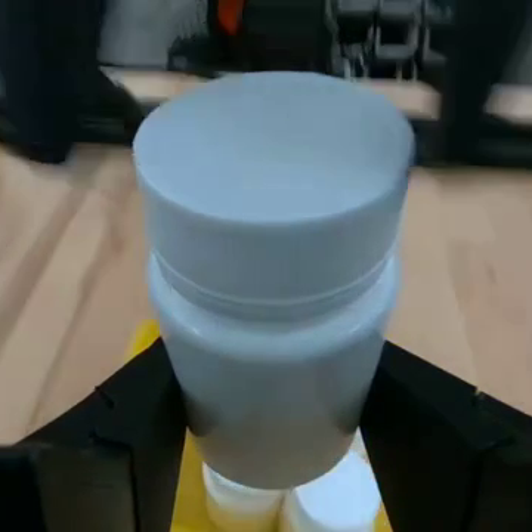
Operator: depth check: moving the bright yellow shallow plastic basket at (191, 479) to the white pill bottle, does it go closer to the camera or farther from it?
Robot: closer
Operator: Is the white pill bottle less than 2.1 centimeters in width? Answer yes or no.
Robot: No.
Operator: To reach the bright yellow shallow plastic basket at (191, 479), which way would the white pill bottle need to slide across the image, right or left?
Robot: left
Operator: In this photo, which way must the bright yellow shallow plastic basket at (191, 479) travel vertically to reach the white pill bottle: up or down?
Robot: up
